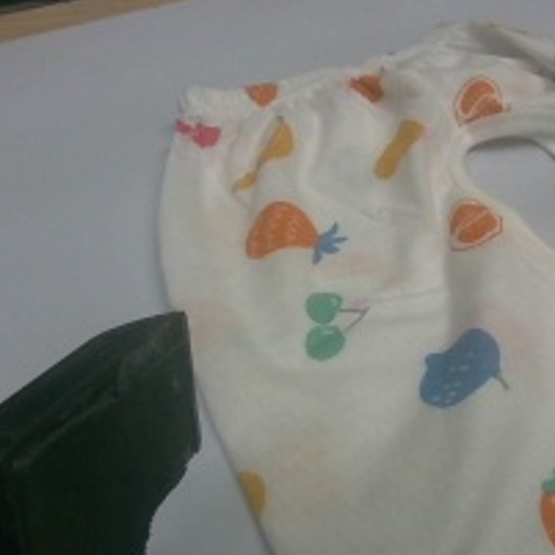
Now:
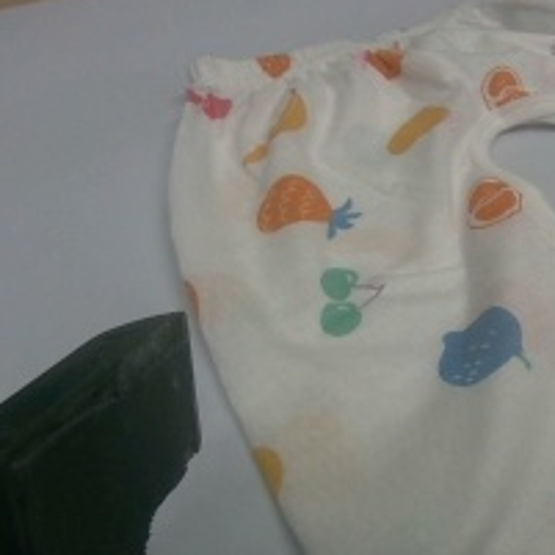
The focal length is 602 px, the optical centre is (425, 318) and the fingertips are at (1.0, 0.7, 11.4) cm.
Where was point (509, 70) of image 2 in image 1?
[485, 88]
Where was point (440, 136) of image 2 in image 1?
[418, 155]
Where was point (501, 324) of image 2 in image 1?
[479, 346]
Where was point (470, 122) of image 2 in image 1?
[445, 139]
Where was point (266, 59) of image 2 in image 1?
[254, 88]
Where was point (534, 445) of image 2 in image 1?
[511, 465]
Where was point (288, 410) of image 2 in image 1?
[272, 434]
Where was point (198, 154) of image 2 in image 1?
[188, 182]
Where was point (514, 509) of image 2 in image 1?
[491, 529]
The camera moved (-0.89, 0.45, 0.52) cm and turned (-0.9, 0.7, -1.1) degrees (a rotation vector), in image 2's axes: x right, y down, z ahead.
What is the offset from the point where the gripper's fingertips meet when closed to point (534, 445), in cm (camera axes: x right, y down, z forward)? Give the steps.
Same point in image 1: (511, 465)
Lens distortion: small
Corrected for the turn = (511, 465) rotated by (0.9, -0.7, 1.1) degrees = (500, 456)
Disparity in x = 500 - 534 = -34 px
Pixels from centre = 500 - 425 = 75 px
Depth = (focal length × move right - pixels from centre × move ahead) / disparity = (602 × (-0.89) - 75 × 0.52) / (-34) = (-535.78 - 39) / (-34) = -574.78 / (-34) = 16.9 cm
Right of the camera = (x - centre x) × depth / focal length = (534 - 425) × 16.9 / 602 = 3.1 cm
Down from the camera = (y - centre y) × depth / focal length = (445 - 318) × 16.9 / 602 = 3.6 cm
From the fingertips = (right, down, depth) - fingertips = (3.1, 3.6, 16.9) - (1.0, 0.7, 11.4) = (2.1, 2.9, 5.5) cm
Would the fingertips close on that exact spot? no
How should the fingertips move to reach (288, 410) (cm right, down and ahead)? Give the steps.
Same point in image 1: (272, 434)
Lens distortion: small
Corrected for the turn = (272, 434) rotated by (0.9, -0.7, 1.1) degrees = (262, 422)
Disparity in x = 262 - 288 = -26 px
Pixels from centre = 262 - 425 = -163 px
Depth = (focal length × move right - pixels from centre × move ahead) / disparity = (602 × (-0.89) - (-163) × 0.52) / (-26) = (-535.78 - (-84.76)) / (-26) = -451.02 / (-26) = 17.3 cm
Right of the camera = (x - centre x) × depth / focal length = (288 - 425) × 17.3 / 602 = -3.9 cm
Down from the camera = (y - centre y) × depth / focal length = (410 - 318) × 17.3 / 602 = 2.6 cm
From the fingertips = (right, down, depth) - fingertips = (-3.9, 2.6, 17.3) - (1.0, 0.7, 11.4) = (-4.9, 1.9, 5.9) cm
Would the fingertips close on that exact spot? no
